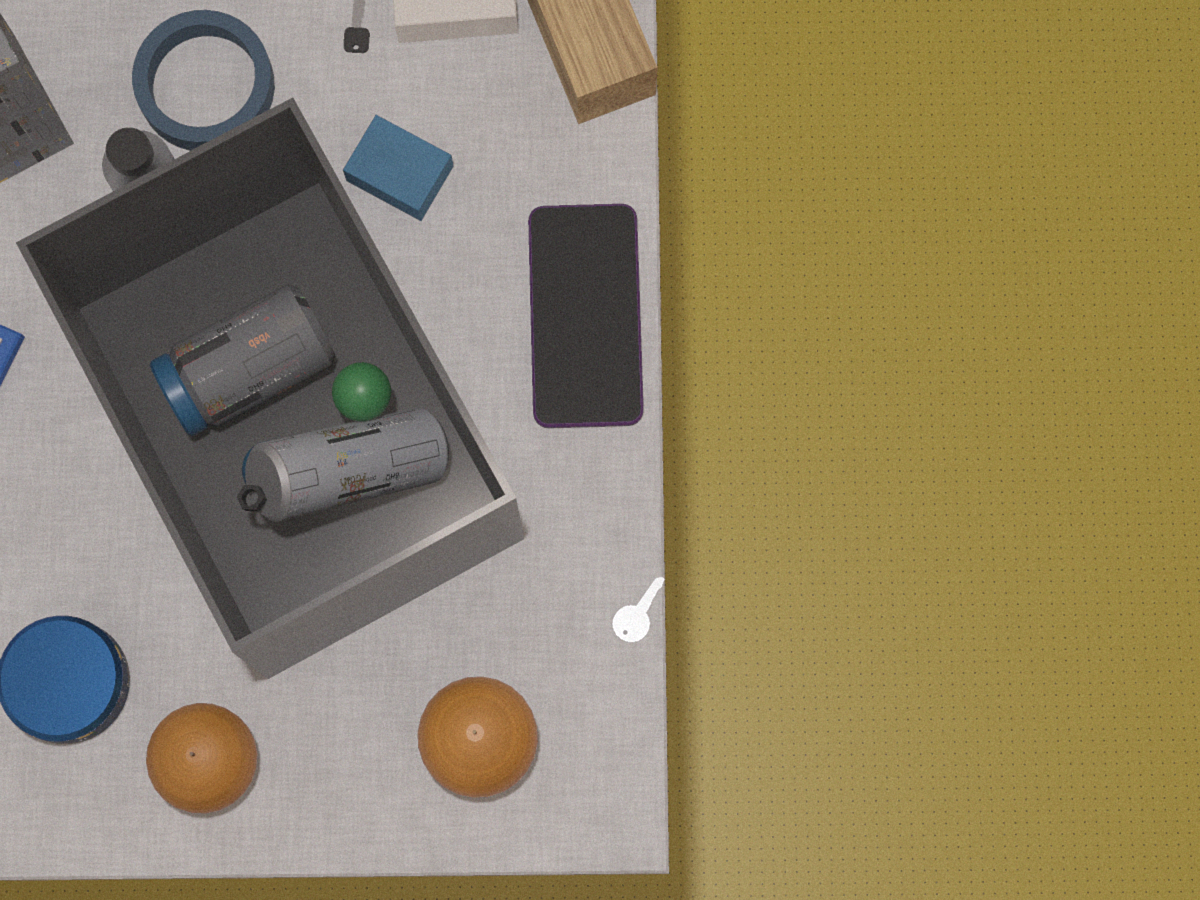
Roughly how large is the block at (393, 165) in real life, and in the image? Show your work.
Physical size ≈ 6.6 cm
Endpoints: (357, 145), (439, 190)
Size in pixels = √((439 − 357)² + (190 − 145)²) = 94 px
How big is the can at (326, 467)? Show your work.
Physical size ≈ 13.6 cm
Endpoints: (258, 484), (446, 438)
Size in pixels = √((446 − 258)² + (484 − 438)²) = 194 px
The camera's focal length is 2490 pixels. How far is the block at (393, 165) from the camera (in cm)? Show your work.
Distance = focal length × physical size ÷ size in pixels = 2490 × 6.6 ÷ 94 = 174.8 cm
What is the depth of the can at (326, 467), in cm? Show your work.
Distance = focal length × physical size ÷ size in pixels = 2490 × 13.6 ÷ 194 = 174.6 cm
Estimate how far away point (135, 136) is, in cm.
166.4
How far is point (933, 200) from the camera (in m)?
2.615
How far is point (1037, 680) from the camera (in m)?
2.520
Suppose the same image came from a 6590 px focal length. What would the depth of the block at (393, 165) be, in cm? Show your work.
Distance = focal length × physical size ÷ size in pixels = 6590 × 6.6 ÷ 94 = 462.7 cm
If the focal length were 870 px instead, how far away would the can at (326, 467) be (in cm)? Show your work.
Distance = focal length × physical size ÷ size in pixels = 870 × 13.6 ÷ 194 = 61.0 cm
